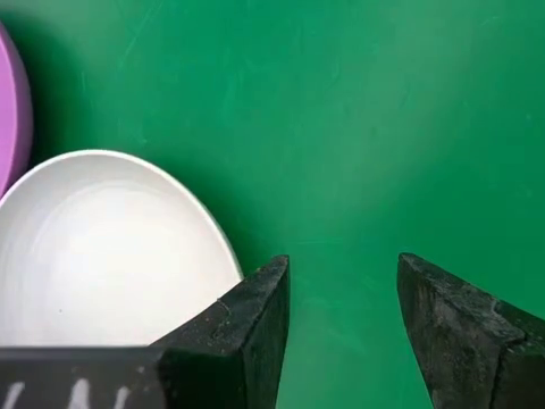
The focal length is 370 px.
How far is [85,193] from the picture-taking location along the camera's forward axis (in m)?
0.23

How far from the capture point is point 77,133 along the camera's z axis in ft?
0.84

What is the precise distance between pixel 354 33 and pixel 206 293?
0.17m

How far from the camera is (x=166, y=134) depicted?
23.2 cm

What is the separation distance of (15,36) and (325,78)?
0.728 feet

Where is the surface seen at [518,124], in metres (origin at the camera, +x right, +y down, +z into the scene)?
(0.118, -0.039, 0.165)

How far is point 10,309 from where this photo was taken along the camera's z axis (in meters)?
0.25

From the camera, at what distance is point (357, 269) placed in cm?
19.5

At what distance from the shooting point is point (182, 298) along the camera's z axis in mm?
228

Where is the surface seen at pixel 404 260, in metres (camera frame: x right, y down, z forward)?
(0.034, 0.015, 0.093)

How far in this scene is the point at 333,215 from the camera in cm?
19.8

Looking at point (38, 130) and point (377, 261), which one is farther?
point (38, 130)

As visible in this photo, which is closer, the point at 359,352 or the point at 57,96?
the point at 359,352

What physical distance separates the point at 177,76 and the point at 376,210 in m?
0.14

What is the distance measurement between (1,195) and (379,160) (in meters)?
0.23

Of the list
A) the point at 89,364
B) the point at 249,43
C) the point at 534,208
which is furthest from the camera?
the point at 249,43

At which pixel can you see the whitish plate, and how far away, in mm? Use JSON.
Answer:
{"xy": [92, 261], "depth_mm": 245}

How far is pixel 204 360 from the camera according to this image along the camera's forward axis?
0.152 feet
